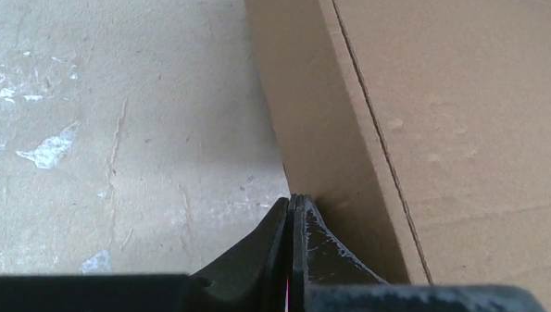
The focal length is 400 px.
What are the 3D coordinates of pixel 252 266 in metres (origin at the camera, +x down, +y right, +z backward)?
(0.023, -0.005, -0.087)

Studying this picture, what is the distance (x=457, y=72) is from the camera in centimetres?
15.3

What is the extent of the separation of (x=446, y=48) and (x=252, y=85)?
0.124 meters

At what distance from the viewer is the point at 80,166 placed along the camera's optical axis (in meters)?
0.223

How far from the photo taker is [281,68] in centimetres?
17.1

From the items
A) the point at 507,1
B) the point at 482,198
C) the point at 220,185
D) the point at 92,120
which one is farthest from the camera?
the point at 220,185

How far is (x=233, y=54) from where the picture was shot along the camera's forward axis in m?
0.238

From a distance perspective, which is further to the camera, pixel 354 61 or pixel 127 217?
pixel 127 217

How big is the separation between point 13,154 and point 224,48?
120mm

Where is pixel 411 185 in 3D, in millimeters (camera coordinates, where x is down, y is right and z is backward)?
(9, 43, -123)

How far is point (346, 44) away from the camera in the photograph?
0.136m

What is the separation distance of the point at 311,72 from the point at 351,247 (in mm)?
65

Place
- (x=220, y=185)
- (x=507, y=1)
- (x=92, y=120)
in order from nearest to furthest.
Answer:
(x=507, y=1) → (x=92, y=120) → (x=220, y=185)

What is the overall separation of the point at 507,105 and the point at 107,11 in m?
0.199

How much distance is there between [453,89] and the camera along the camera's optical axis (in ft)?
0.486

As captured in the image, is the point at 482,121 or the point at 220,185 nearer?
the point at 482,121

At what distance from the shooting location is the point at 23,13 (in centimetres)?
19.9

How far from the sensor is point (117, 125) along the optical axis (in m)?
0.225

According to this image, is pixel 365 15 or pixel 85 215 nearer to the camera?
pixel 365 15

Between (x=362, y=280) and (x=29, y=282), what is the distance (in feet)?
0.196

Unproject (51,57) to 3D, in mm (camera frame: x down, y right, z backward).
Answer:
(-49, -111, -207)

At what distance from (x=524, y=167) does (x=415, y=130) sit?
57mm

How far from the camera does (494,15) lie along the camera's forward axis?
0.590 ft
